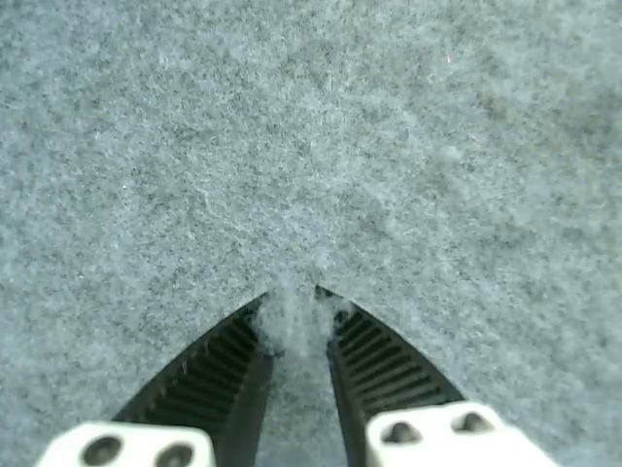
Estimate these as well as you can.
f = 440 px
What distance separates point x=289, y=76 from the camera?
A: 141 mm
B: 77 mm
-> A
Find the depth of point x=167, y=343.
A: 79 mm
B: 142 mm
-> B
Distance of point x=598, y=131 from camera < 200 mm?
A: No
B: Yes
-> B
